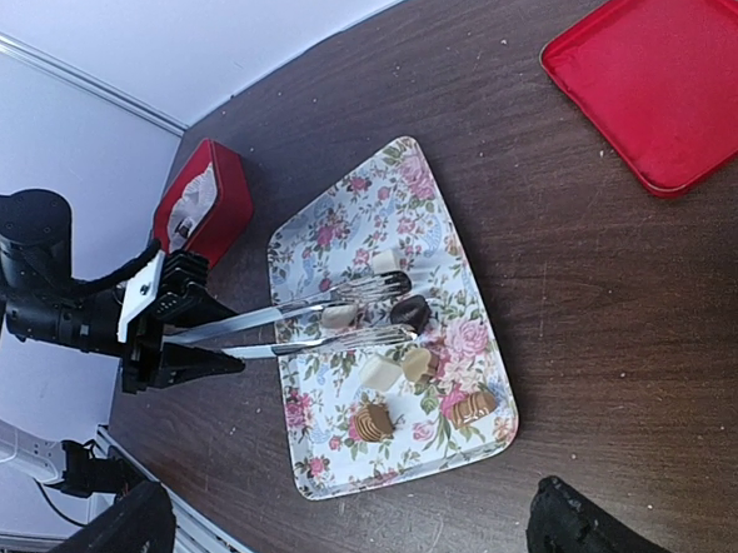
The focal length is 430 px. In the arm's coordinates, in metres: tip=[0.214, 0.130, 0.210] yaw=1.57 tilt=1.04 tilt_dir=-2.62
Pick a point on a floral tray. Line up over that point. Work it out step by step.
Floral tray: pixel (385, 205)
Going straight down, the gripper lands at: (558, 466)
Offset right in the image: about -0.116 m
Offset up in the image: about 0.245 m
Image right, in the arm's axes = (cos(yaw), sin(yaw)) = (cos(1.57), sin(1.57)) = (0.001, 1.000)
Image up, in the arm's axes = (-sin(yaw), cos(yaw)) = (-1.000, 0.001)
Move = offset right * image right + offset up * image up = -0.116 * (0.001, 1.000) + 0.245 * (-1.000, 0.001) = (-0.245, -0.116) m
Goal = tip + move = (0.214, 0.130) + (-0.245, -0.116) = (-0.031, 0.014) m
Length of the move = sqrt((-0.245)^2 + (-0.116)^2) = 0.271 m
Already lined up (within 0.02 m)? 0.271 >= 0.02, so no
